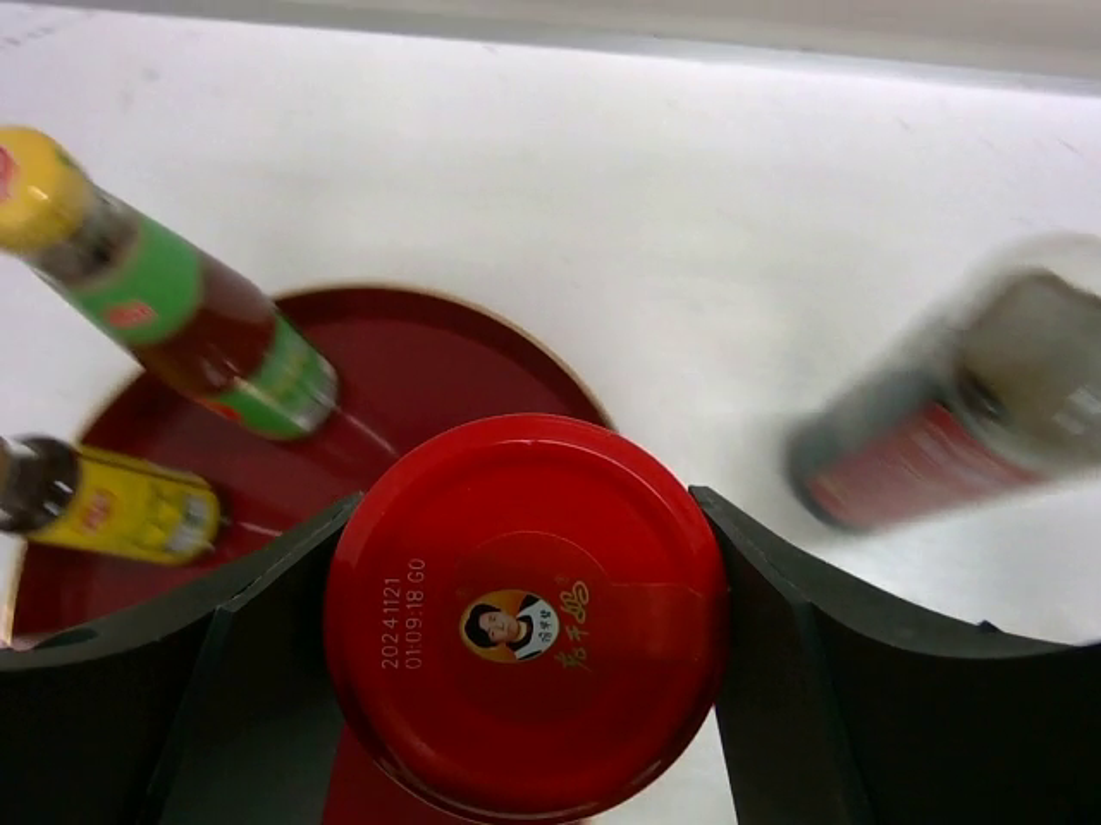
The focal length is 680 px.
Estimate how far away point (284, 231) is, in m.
0.39
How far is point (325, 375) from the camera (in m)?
0.33
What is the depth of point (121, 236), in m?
0.20
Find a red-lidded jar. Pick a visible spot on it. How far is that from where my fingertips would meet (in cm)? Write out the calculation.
Where the fingertips would meet: pixel (530, 506), depth ~ 14.9 cm
Red-lidded jar: pixel (525, 600), depth ~ 10.6 cm
Ahead = object depth - fingertip depth = 10.6 - 14.9 = -4.3 cm
Right of the fingertips ~ 0.1 cm
Down from the fingertips ~ 0.9 cm
Total distance = sqrt(ahead**2 + right**2 + down**2) = sqrt((-4.3)**2 + 0.1**2 + 0.9**2) = 4.4 cm
